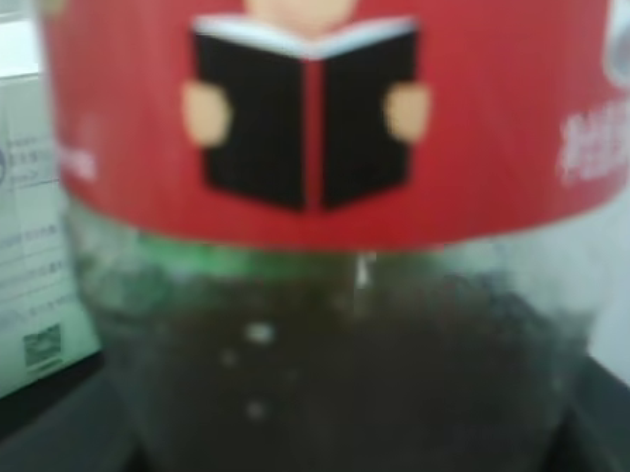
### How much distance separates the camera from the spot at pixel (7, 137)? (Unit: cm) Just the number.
19.0

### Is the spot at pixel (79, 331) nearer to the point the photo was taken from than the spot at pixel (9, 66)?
No

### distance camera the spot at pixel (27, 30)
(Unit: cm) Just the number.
19.2

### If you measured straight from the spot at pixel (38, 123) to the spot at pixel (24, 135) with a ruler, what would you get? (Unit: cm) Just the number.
0.5

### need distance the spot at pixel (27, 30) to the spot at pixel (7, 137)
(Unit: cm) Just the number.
3.0

